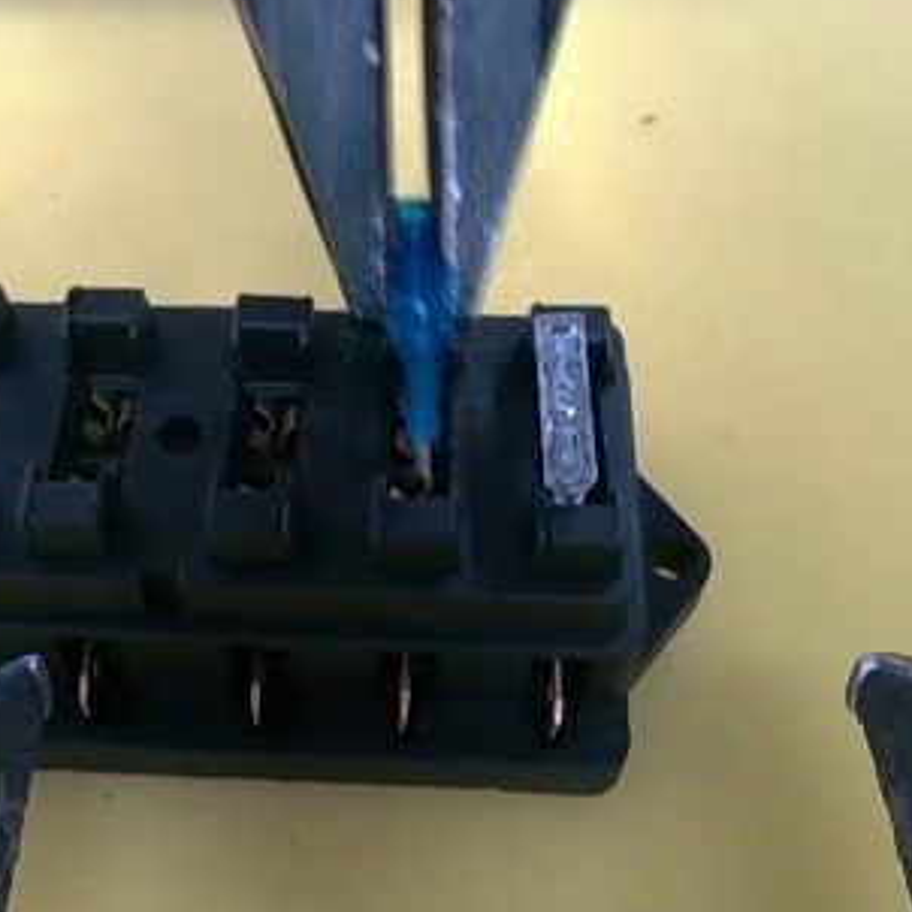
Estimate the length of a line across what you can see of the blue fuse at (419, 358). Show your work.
Real size ≈ 2.4 cm
Edges: (419, 200), (419, 475)
Size in the image = 475 - 200 = 275 px
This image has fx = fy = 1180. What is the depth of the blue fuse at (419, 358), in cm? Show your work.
Distance from the camera = focal length · real size / size in the image = 1180 · 2.4 / 275 = 10.3 cm
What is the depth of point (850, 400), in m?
0.144
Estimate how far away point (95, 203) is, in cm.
16.4
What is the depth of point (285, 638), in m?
0.107
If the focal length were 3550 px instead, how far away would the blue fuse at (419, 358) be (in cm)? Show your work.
Distance from the camera = focal length · real size / size in the image = 3550 · 2.4 / 275 = 31.0 cm
